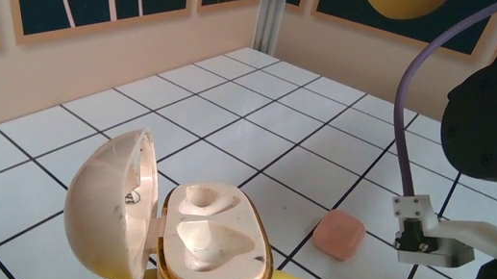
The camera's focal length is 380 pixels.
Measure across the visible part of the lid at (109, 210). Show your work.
Physical size ≈ 3.0 cm
Opposite edges: (97, 274), (125, 134)
Size in the image = √((125 − 97)² + (274 − 134)²) = 143 px
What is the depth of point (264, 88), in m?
0.71
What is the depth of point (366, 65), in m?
0.80
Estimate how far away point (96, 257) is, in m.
0.07
